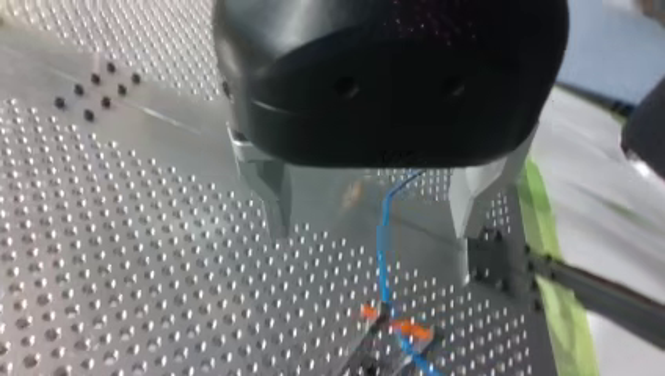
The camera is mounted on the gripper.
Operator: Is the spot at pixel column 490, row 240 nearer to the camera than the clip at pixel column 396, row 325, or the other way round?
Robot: Should be the clip at pixel column 396, row 325.
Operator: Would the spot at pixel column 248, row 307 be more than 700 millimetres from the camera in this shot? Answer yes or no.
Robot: No.
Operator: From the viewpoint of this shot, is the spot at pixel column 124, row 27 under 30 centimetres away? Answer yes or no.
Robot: No.
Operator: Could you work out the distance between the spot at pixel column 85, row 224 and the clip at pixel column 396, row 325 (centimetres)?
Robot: They're about 27.2 centimetres apart.
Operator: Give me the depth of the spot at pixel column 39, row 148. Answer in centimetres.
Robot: 42.2 centimetres from the camera.
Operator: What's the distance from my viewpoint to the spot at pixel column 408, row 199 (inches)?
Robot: The camera is 22.4 inches from the spot at pixel column 408, row 199.
